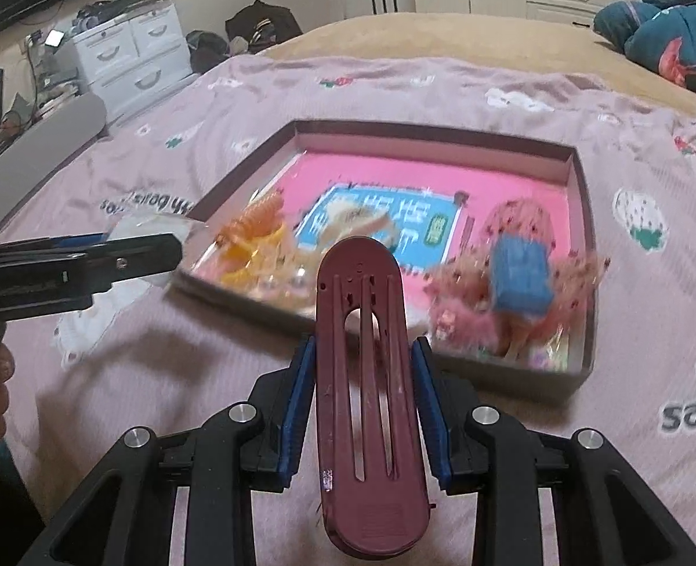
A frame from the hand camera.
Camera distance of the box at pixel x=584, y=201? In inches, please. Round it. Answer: 8 inches
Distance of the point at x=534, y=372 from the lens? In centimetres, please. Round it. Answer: 15 centimetres
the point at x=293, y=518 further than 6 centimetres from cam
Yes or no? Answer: yes
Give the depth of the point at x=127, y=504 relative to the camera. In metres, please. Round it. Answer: 0.05 metres
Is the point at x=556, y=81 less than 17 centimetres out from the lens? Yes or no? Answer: no
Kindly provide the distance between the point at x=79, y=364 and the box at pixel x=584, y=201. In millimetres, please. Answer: 413 millimetres
